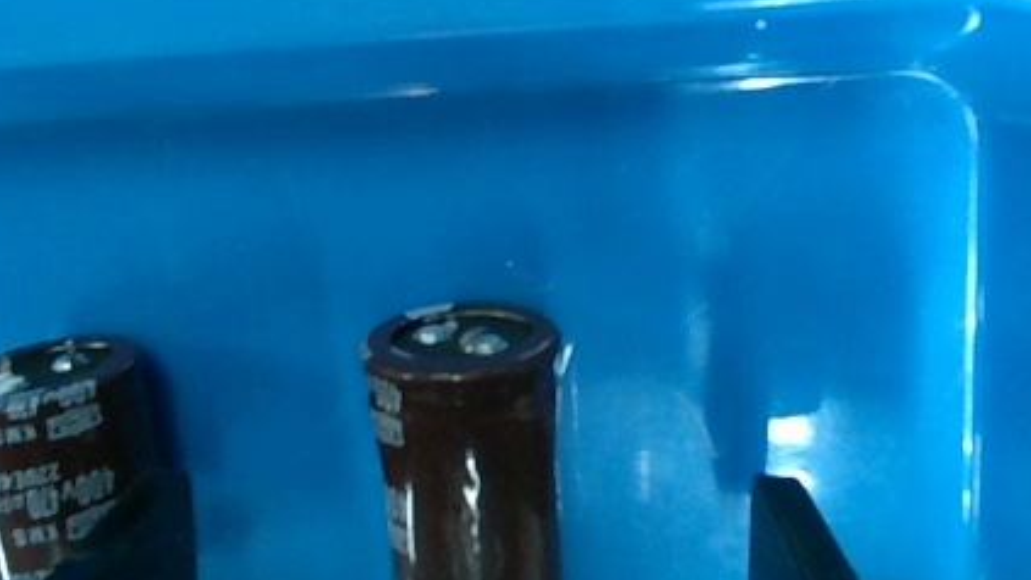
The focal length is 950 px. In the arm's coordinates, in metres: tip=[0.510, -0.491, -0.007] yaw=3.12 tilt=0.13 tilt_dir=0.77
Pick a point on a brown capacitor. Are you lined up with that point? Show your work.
Brown capacitor: pixel (471, 512)
Where the gripper would land: (472, 526)
Offset right in the picture ≈ 0.005 m
Offset up in the picture ≈ 0.018 m
Picture right, in the arm's axes = (cos(yaw), sin(yaw)) = (cos(3.12), sin(3.12)) = (-1.000, 0.022)
Picture up, in the arm's axes = (-sin(yaw), cos(yaw)) = (-0.022, -1.000)
Move = offset right · picture right + offset up · picture up = 0.005 · (-1.000, 0.022) + 0.018 · (-0.022, -1.000) = (-0.005, -0.018) m
Target = tip + move = (0.510, -0.491) + (-0.005, -0.018) = (0.505, -0.509) m
Length of the move = √((-0.005)² + (-0.018)²) = 0.019 m
Lined up (within 0.02 m)? 0.019 < 0.02, so yes
